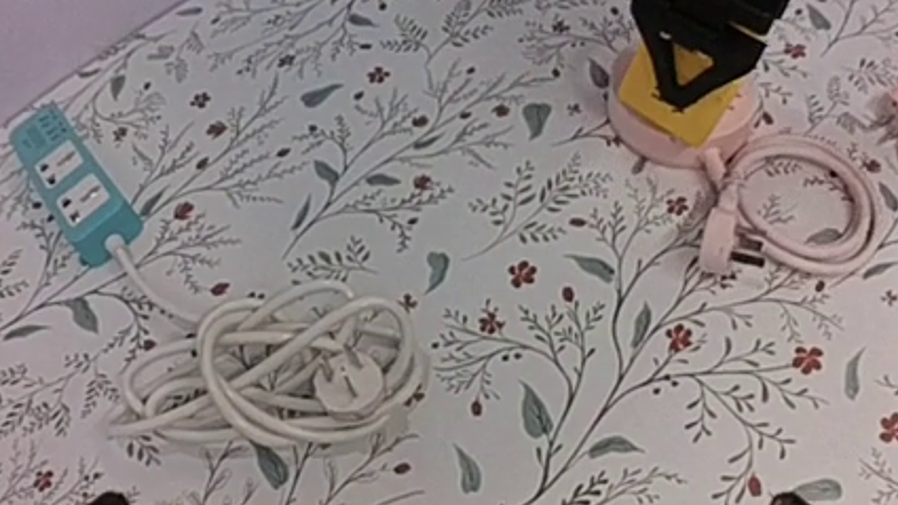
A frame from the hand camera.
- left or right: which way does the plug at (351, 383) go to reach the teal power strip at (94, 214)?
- left
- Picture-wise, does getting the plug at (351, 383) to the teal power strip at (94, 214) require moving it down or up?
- up
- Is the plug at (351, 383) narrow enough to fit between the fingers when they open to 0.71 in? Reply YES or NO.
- NO
